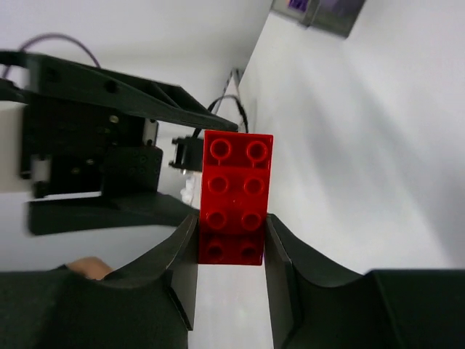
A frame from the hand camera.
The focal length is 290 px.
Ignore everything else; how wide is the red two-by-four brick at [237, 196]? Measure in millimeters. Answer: 31 mm
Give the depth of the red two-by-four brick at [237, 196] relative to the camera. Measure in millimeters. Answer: 133 mm
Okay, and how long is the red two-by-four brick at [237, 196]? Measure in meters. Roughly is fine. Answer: 0.06 m
